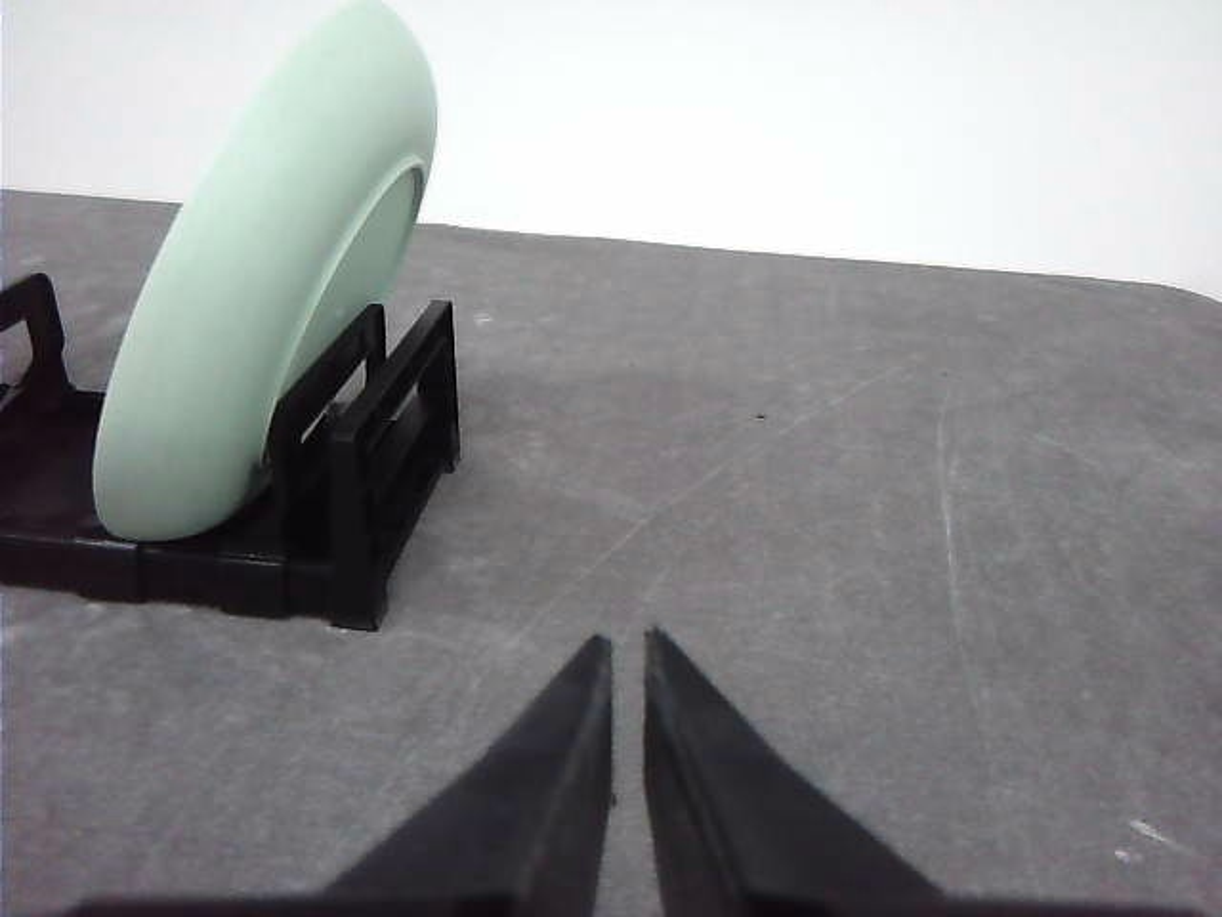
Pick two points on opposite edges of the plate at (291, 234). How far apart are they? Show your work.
Physical span ≈ 17.7 cm
Edges: (107, 527), (417, 42)
Span in pixels = √((417 − 107)² + (527 − 42)²) = 576 px
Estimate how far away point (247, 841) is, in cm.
23.2
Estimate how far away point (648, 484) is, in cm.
39.8
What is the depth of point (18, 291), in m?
0.35
